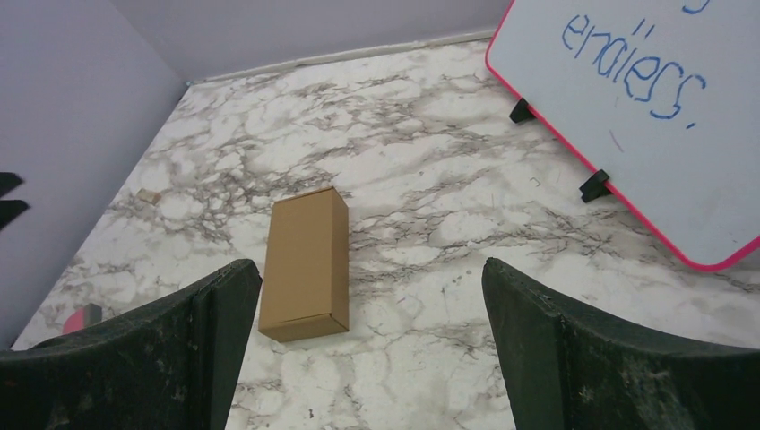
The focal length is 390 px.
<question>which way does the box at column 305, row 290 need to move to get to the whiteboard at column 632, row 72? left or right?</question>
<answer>right</answer>
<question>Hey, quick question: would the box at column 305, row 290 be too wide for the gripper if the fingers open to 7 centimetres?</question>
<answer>yes</answer>
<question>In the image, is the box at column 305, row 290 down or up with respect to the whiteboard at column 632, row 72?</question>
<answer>down</answer>
